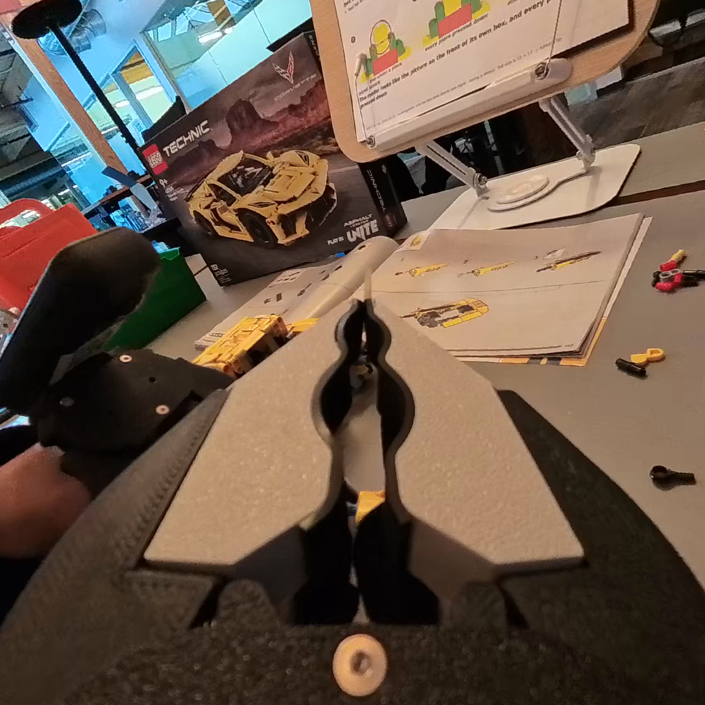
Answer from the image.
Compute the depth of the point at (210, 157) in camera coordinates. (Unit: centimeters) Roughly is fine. 70 centimeters
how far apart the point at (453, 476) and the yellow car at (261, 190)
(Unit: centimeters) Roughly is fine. 68 centimeters
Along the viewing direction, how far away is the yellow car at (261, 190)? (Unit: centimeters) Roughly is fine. 69 centimeters
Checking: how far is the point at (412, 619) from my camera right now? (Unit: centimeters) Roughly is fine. 19 centimeters
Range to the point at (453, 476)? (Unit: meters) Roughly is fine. 0.08 meters
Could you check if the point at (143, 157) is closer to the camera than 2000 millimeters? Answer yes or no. Yes
